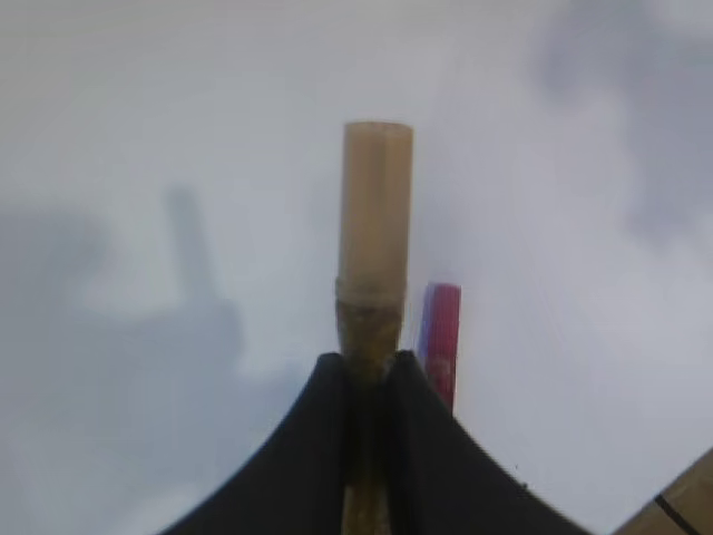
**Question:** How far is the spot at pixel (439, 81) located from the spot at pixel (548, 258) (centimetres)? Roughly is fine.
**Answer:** ~11 cm

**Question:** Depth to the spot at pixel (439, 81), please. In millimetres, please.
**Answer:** ~296 mm

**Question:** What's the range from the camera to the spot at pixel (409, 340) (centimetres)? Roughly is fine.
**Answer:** ~26 cm

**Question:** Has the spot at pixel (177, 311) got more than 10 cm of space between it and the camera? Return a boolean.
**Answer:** true

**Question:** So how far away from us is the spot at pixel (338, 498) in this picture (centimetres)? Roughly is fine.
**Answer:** ~8 cm

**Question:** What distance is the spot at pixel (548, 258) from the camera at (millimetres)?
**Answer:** ~280 mm

